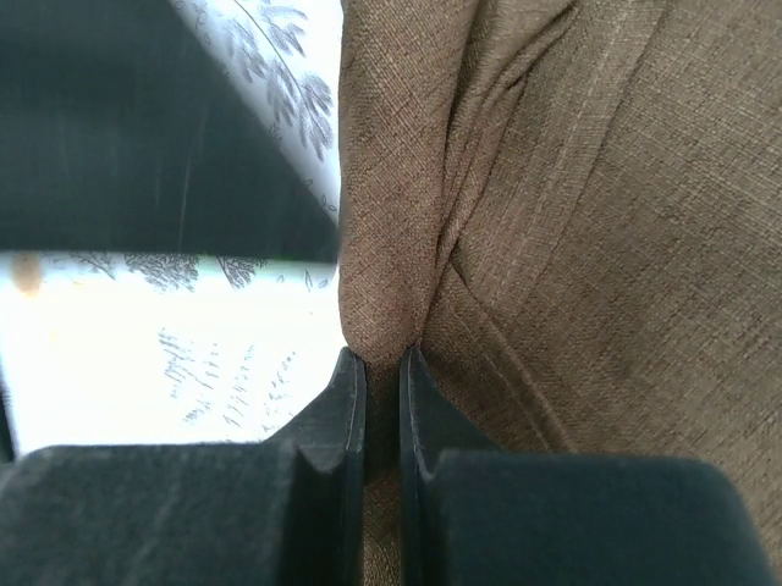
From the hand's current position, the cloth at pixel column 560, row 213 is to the right.
